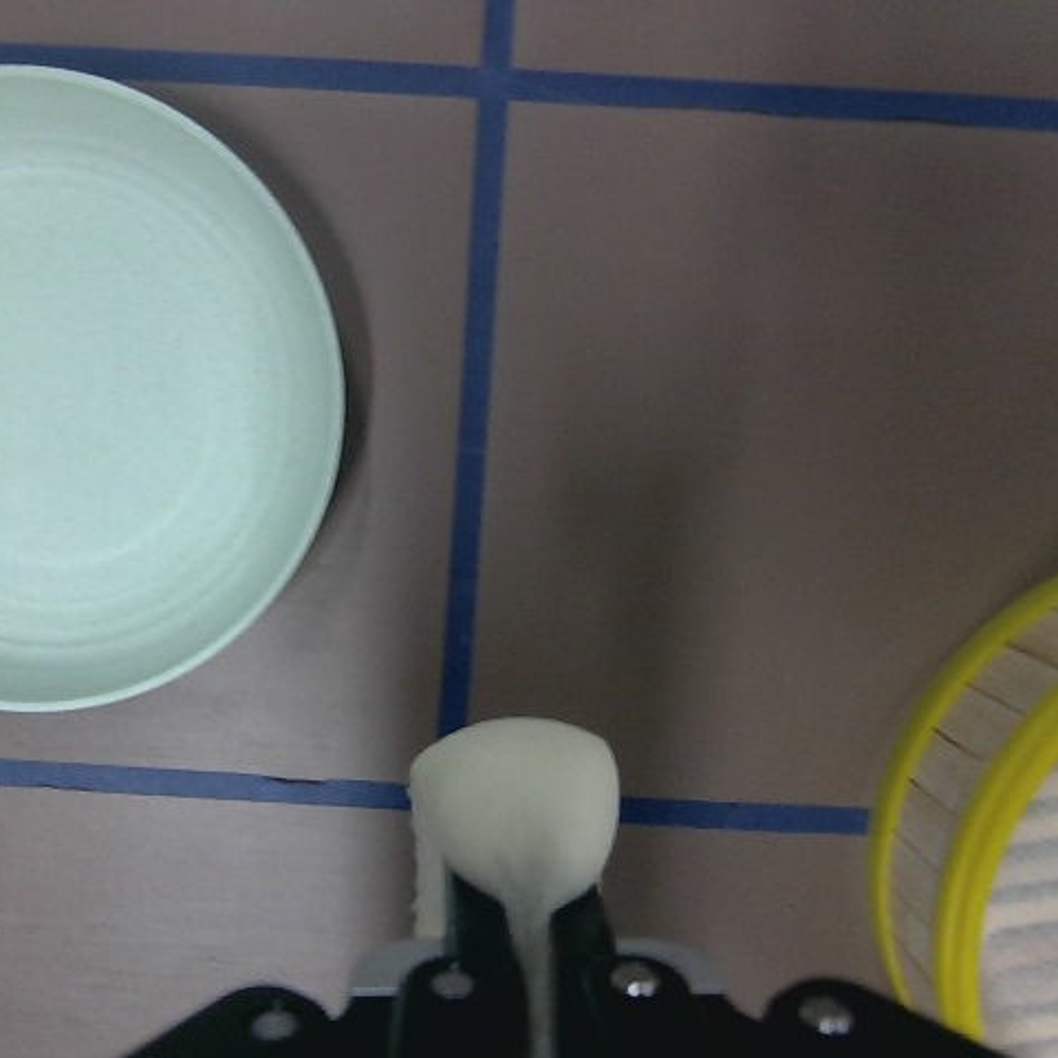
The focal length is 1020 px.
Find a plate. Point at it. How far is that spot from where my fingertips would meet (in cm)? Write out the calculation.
Where the fingertips would meet: pixel (512, 898), depth ≈ 16.0 cm
Plate: pixel (111, 292), depth ≈ 33.1 cm
Ahead = object depth - fingertip depth = 33.1 - 16.0 = 17.1 cm
Right of the fingertips ≈ -11.8 cm
Down from the fingertips ≈ -13.5 cm
Total distance = √(ahead² + right² + down²) = √(17.1² + (-11.8)² + (-13.5)²) = 24.8 cm
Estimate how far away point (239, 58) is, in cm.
32.4
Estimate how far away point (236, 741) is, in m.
0.35
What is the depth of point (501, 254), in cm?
33.1
